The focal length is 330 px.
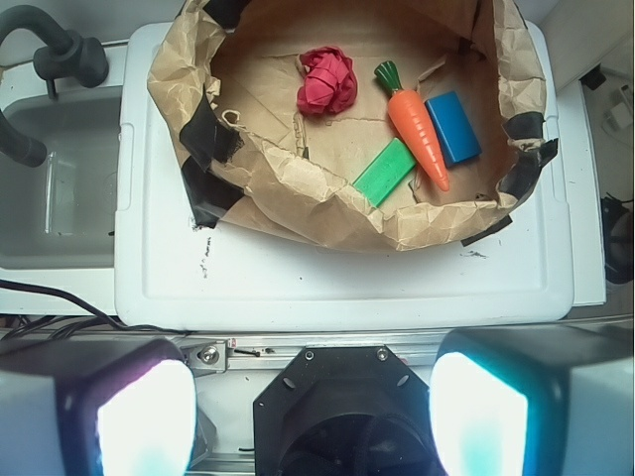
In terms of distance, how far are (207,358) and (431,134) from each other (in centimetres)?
26.2

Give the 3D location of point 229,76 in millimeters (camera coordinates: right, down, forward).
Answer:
(-63, -146, 282)

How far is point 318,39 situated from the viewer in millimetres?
284

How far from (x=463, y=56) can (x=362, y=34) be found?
0.089 metres

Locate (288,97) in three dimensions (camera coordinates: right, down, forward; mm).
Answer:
(-12, -126, 282)

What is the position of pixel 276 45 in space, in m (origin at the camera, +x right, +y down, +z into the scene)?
(-0.023, -0.176, 0.285)

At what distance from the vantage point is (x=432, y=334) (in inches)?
10.82

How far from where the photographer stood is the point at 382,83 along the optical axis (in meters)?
0.277

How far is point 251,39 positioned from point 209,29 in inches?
3.34

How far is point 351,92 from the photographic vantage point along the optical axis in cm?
26.9

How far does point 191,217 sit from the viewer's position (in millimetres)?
283

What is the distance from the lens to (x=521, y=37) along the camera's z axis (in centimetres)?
18.6

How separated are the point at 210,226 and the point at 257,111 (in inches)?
4.21

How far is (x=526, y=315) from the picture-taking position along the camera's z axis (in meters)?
0.274

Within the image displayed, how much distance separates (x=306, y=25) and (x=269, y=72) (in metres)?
0.053

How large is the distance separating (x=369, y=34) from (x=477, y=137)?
0.131m

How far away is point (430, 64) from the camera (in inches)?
11.01

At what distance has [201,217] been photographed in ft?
0.914
